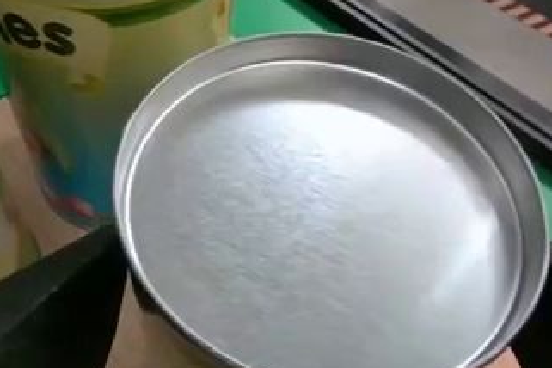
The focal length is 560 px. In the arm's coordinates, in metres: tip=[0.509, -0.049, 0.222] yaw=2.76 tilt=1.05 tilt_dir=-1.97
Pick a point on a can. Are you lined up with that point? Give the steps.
Can: at (320, 267)
Spot straight below the gripper: (323, 256)
Error right in the image ≈ -0.003 m
Error up in the image ≈ -0.013 m
Image right, in the arm's axes = (cos(yaw), sin(yaw)) = (cos(2.76), sin(2.76)) = (-0.928, 0.372)
Image up, in the arm's axes = (-sin(yaw), cos(yaw)) = (-0.372, -0.928)
Move = error right · image right + error up · image up = -0.003 · (-0.928, 0.372) + (-0.013) · (-0.372, -0.928) = (0.008, 0.011) m
New position = tip + move = (0.509, -0.049) + (0.008, 0.011) = (0.517, -0.038) m
Length of the move = √(0.008² + 0.011²) = 0.014 m
Lined up (within 0.02 m)? 0.014 < 0.02, so yes
